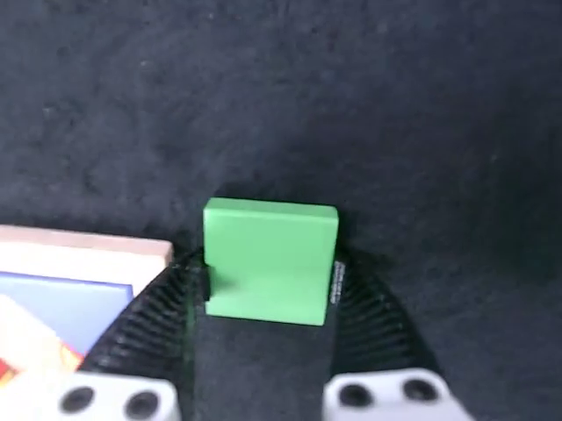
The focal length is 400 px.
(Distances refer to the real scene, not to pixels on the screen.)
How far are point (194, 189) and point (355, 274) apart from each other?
0.165 feet

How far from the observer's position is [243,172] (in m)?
0.110

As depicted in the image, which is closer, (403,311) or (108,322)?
(403,311)

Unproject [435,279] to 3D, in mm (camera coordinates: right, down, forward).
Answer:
(49, 23, 122)

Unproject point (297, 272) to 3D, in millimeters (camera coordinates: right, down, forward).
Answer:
(6, 19, 110)

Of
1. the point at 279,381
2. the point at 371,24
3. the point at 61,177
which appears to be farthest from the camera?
the point at 279,381

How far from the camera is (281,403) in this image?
14.9 cm

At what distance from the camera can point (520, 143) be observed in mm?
103

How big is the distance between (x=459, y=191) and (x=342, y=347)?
0.177ft

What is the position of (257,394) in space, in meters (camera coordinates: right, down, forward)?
(-0.007, 0.070, 0.148)

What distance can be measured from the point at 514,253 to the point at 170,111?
0.105m

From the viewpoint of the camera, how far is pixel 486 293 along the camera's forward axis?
124 millimetres

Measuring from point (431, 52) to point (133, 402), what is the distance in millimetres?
97

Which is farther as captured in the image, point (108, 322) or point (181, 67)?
point (108, 322)

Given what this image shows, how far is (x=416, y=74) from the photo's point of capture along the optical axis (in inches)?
3.79

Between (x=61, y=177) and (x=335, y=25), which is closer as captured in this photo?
(x=335, y=25)

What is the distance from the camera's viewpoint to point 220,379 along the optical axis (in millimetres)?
145

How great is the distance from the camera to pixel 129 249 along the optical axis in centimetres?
11.6

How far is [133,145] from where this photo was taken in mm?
107

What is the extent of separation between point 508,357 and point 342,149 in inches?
3.73

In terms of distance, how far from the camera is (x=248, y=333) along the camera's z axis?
13.5 cm

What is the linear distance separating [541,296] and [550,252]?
0.016 meters

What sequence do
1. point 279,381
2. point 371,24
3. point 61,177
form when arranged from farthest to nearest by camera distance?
point 279,381, point 61,177, point 371,24
